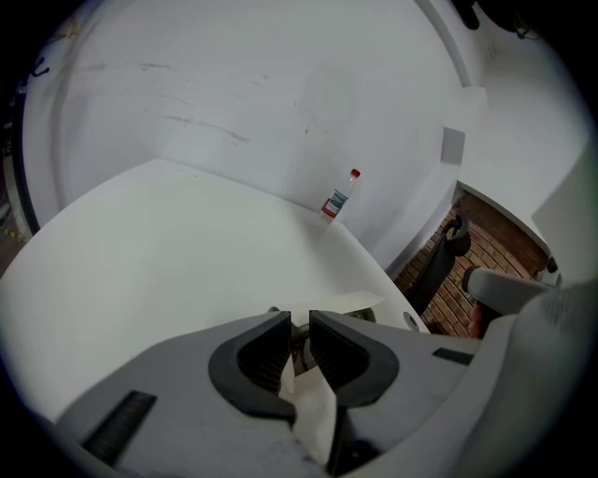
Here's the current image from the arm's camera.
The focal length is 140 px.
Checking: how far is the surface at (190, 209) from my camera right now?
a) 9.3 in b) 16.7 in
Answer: a) 9.3 in
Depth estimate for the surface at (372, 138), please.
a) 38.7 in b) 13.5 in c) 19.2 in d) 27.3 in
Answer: c) 19.2 in
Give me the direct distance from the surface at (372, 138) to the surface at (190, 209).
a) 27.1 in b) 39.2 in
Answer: a) 27.1 in
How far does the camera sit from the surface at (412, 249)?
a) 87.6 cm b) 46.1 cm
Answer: a) 87.6 cm
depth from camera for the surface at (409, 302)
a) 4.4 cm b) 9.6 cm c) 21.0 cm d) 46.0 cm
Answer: d) 46.0 cm
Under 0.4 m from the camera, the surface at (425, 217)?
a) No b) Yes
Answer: a) No
